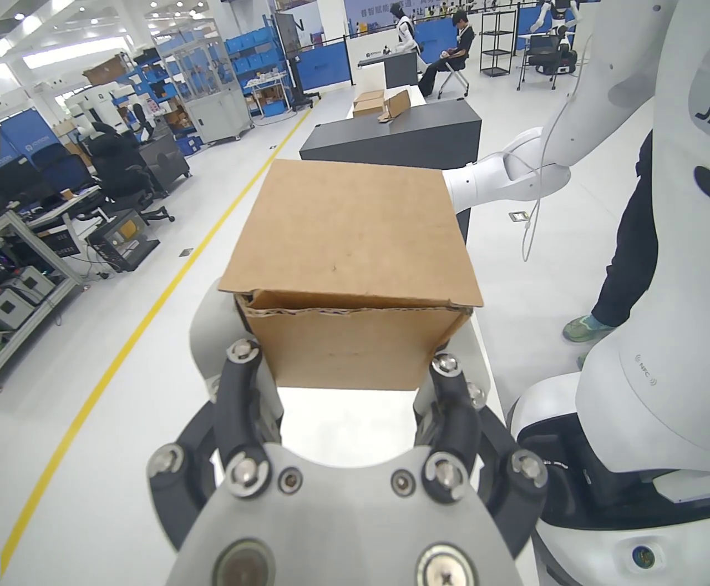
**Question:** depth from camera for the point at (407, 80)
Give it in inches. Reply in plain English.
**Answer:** The distance between the lens and the point at (407, 80) is 125.9 in.

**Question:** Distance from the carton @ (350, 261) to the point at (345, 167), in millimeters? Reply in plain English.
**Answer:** Measured point to point, the point at (345, 167) and the carton @ (350, 261) are 58 mm apart.

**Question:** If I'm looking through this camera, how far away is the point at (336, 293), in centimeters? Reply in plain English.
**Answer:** The distance from the camera to the point at (336, 293) is 8.2 cm.

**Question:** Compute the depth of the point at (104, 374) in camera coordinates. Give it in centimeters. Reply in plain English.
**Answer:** Measured from the camera, the point at (104, 374) is 164.7 cm away.

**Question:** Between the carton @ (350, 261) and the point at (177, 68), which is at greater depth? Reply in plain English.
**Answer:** Ranking the carton @ (350, 261) and the point at (177, 68) by depth, the farther comes out as the point at (177, 68).

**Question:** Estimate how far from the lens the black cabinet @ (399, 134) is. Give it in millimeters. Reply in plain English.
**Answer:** Looking through the camera, the black cabinet @ (399, 134) is about 1030 mm away.

